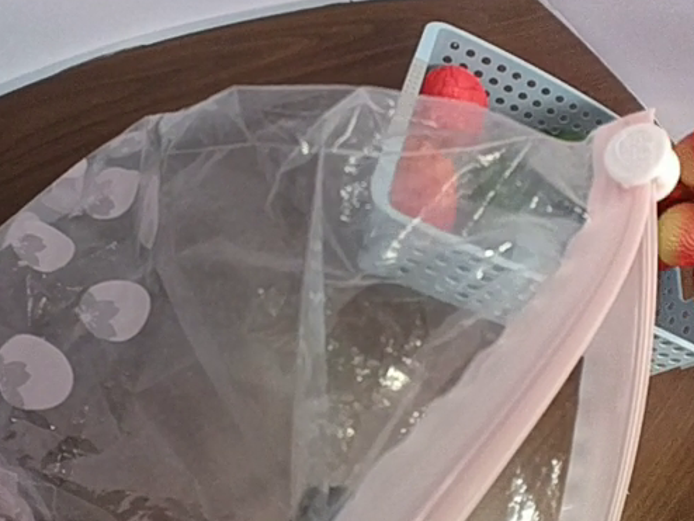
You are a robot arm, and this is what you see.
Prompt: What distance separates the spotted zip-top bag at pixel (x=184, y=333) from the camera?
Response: Around 27.6 centimeters.

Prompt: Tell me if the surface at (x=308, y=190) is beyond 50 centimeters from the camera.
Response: No.

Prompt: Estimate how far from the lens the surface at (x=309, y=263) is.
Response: I'd say 31.7 centimeters.

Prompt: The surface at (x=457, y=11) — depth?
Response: Roughly 53.3 centimeters from the viewpoint.

